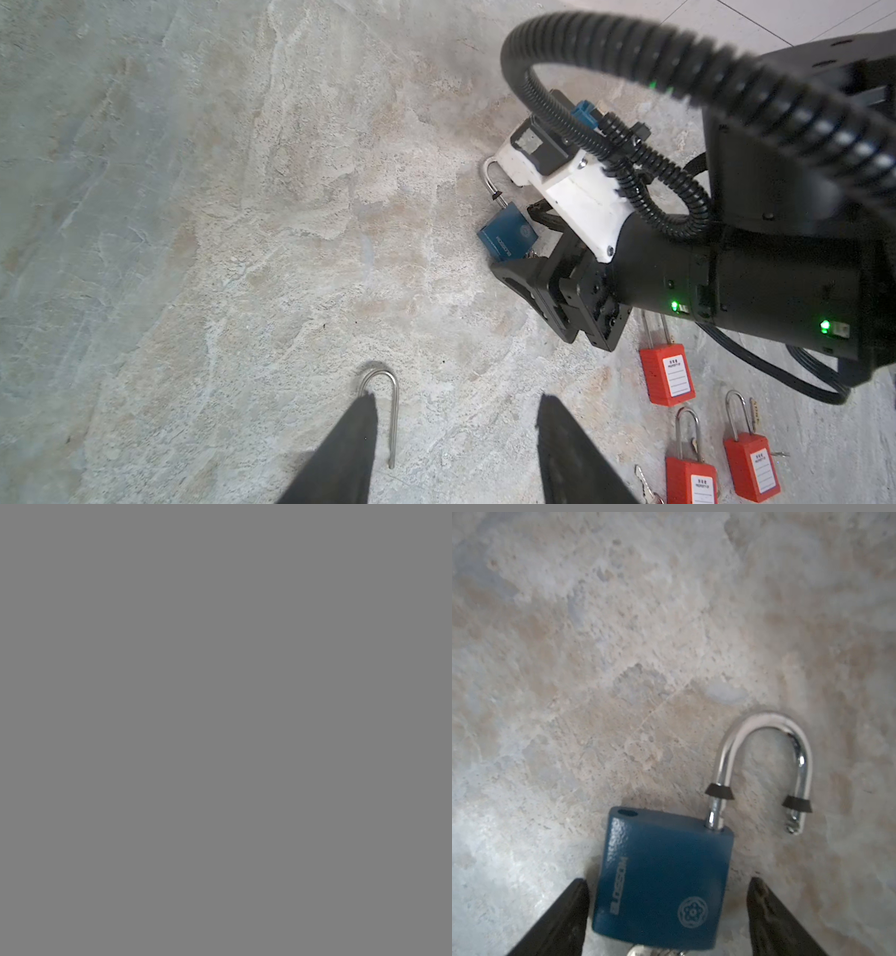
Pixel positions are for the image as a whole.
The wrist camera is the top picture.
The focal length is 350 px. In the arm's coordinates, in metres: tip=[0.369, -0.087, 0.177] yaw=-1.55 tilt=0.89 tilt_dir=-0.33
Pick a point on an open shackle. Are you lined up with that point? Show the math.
Open shackle: pixel (395, 413)
Where the gripper would land if it went straight down: (353, 377)
Gap right in the image ≈ 0.031 m
Gap up in the image ≈ -0.023 m
Image right, in the arm's axes = (cos(yaw), sin(yaw)) = (cos(-1.55), sin(-1.55)) = (0.021, -1.000)
Image up, in the arm's axes = (-sin(yaw), cos(yaw)) = (1.000, 0.021)
Move = gap right × image right + gap up × image up = 0.031 × (0.021, -1.000) + (-0.023) × (1.000, 0.021) = (-0.022, -0.031) m
Goal = tip + move = (0.369, -0.087) + (-0.022, -0.031) = (0.347, -0.118) m
Length of the move = √((-0.022)² + (-0.031)²) = 0.038 m
Lined up (within 0.02 m)? 0.038 ≥ 0.02, so no
